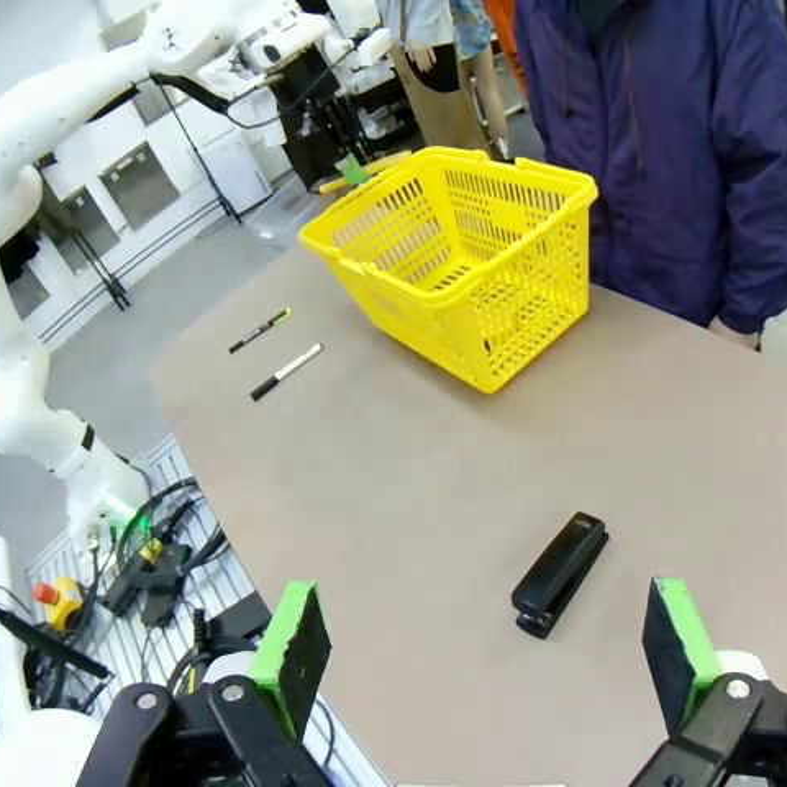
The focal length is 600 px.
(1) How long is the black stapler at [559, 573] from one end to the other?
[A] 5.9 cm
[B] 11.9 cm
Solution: [B] 11.9 cm
